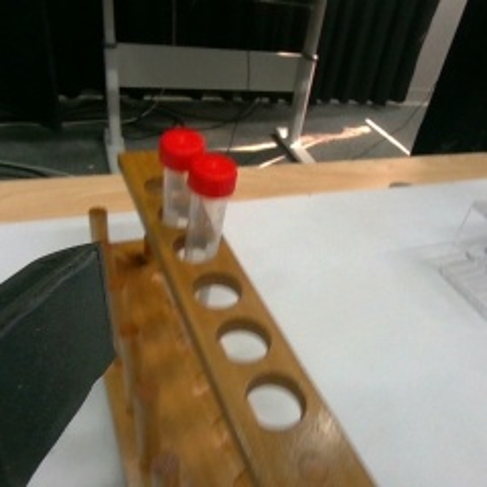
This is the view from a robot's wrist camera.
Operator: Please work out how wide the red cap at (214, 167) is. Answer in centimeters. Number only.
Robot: 2.0
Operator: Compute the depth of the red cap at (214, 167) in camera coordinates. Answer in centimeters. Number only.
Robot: 19.1
